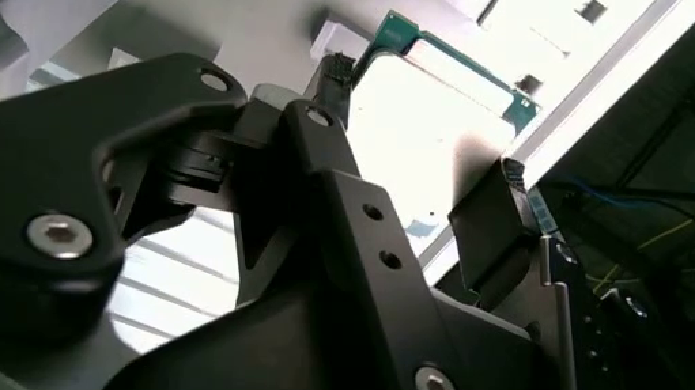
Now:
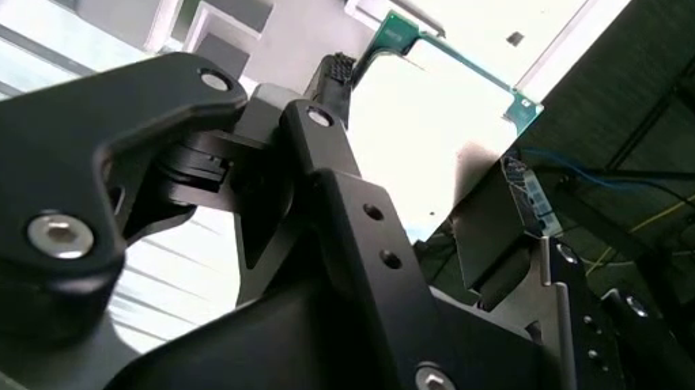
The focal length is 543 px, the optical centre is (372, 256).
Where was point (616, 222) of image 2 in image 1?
[624, 239]
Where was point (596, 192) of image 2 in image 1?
[603, 208]
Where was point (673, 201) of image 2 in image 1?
[683, 219]
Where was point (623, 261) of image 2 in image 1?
[630, 278]
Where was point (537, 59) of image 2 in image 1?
[557, 109]
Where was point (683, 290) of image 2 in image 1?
[693, 308]
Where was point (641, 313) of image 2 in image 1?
on the gripper
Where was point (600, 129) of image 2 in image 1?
[608, 144]
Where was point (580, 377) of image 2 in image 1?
on the gripper
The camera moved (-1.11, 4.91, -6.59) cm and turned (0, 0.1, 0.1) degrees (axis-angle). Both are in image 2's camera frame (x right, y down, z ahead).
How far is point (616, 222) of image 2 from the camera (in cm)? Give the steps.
In image 1: (624, 239)
Lens distortion: small
With the camera's turn undone = (624, 239) rotated by (0, -0.1, -0.1) degrees = (623, 239)
Disparity in y = 239 − 222 = 17 px
Pixels from centre = 239 − 256 = -17 px
Depth = (focal length × move down − pixels from centre × move ahead) / disparity = (543 × 4.91 − (-17) × (-6.59)) / 17 = (2666.13 − 112.03) / 17 = 2554.1 / 17 = 150.2 cm
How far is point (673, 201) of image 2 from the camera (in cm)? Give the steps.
In image 1: (683, 219)
Lens distortion: small
With the camera's turn undone = (683, 219) rotated by (0, -0.1, -0.1) degrees = (682, 218)
Disparity in y = 218 − 201 = 17 px
Pixels from centre = 218 − 256 = -38 px
Depth = (focal length × move down − pixels from centre × move ahead) / disparity = (543 × 4.91 − (-38) × (-6.59)) / 17 = (2666.13 − 250.42) / 17 = 2415.71 / 17 = 142.1 cm
